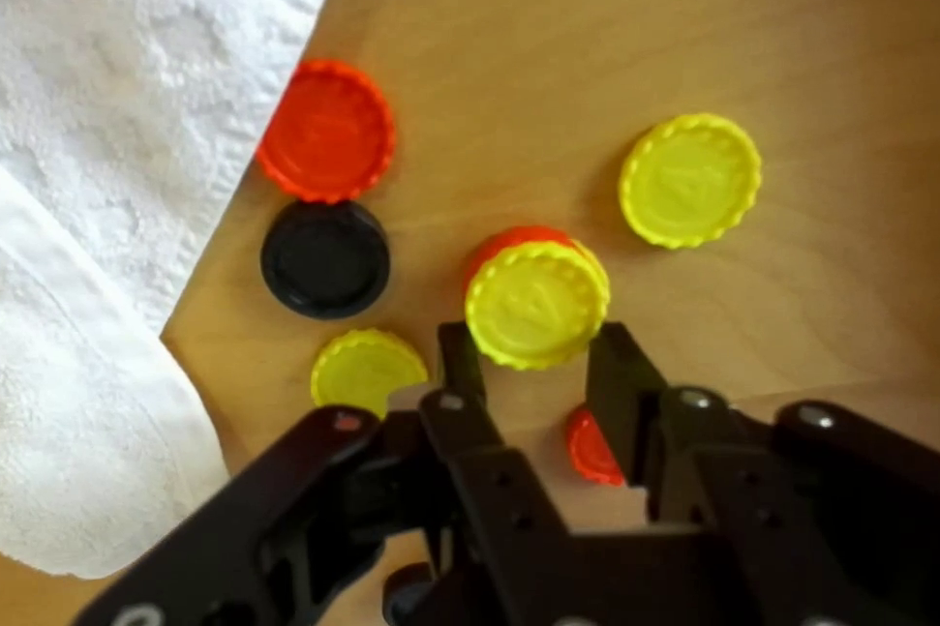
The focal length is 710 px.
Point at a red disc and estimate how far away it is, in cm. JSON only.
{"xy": [591, 455], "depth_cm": 20.7}
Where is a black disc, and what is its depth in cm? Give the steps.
Position in the image: (323, 250)
Opposite edges: (260, 260), (389, 260)
Apparent size = 389 − 260 = 129 px
Actual size ≈ 3.1 cm
Depth = focal length × actual size / apparent size = 710 × 3.1 / 129 = 17.1 cm
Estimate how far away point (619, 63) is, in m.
0.155
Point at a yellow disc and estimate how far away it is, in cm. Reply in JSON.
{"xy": [689, 182], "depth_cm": 16.5}
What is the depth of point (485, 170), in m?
0.167
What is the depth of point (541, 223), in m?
0.174
